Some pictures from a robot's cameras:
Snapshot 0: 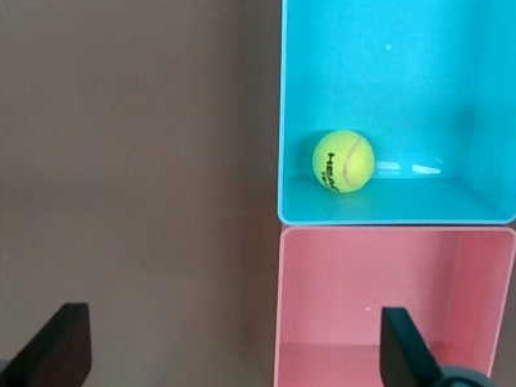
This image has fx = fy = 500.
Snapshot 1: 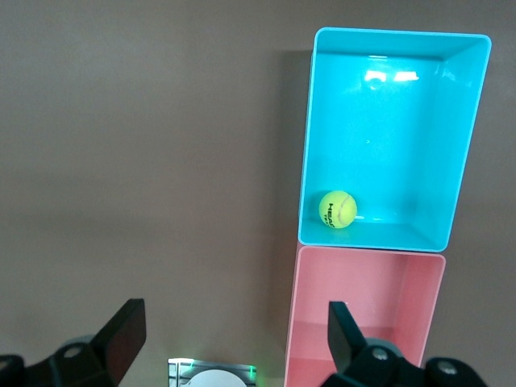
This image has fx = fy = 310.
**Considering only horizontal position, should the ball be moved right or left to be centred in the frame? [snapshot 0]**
left

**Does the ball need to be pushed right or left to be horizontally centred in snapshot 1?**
left

